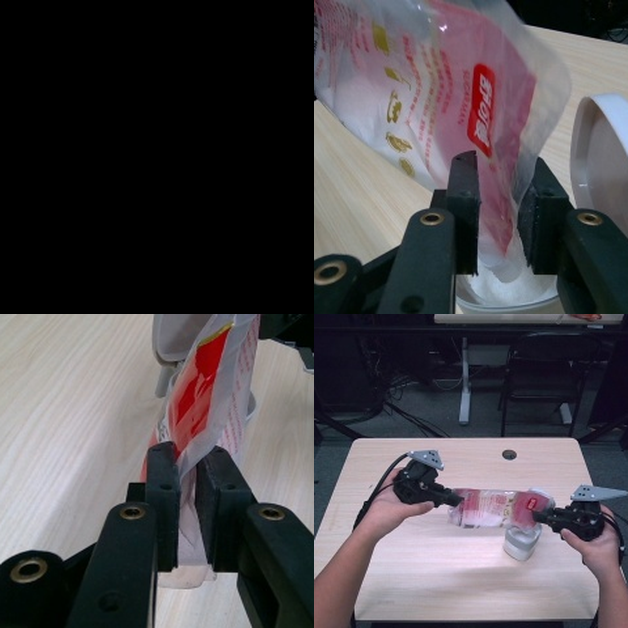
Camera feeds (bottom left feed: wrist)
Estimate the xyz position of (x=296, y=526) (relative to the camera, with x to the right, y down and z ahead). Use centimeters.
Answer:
(3.3, 1.3, 7.0)

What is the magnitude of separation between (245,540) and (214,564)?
15 mm

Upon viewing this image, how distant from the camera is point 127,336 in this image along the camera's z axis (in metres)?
0.435

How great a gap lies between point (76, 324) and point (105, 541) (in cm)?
44.4

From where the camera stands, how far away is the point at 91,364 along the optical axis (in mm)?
403

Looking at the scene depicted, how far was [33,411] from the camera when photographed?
0.359m

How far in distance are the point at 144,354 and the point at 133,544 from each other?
400 millimetres

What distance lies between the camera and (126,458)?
0.347m

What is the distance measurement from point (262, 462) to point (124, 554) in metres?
0.336

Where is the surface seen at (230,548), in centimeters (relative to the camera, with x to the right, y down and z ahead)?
(2.1, 2.2, 8.7)

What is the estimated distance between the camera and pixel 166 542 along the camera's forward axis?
87mm

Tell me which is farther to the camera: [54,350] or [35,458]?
[54,350]

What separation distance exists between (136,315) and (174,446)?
41.1cm

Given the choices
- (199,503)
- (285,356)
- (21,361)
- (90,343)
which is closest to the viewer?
(199,503)

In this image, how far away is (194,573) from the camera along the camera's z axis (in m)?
0.134

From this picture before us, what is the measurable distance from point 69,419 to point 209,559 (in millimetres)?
308

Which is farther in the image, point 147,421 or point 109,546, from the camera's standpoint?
point 147,421

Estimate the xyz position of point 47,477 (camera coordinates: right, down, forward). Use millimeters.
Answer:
(-117, 7, 324)

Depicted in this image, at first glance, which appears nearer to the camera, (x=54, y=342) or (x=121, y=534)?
(x=121, y=534)

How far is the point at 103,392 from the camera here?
385 mm

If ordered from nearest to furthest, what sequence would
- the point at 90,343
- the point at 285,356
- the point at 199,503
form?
the point at 199,503 → the point at 90,343 → the point at 285,356

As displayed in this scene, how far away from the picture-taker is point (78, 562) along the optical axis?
69 mm

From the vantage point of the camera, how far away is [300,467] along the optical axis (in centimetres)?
37.3
